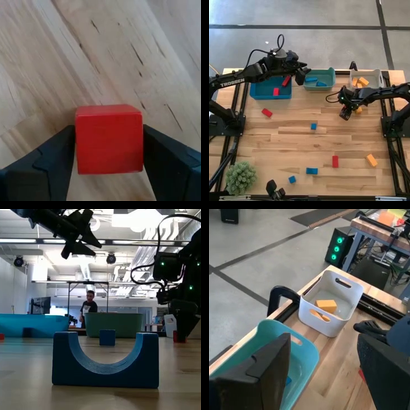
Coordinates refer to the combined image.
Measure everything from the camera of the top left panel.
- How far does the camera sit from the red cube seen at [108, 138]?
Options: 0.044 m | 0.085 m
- 0.085 m
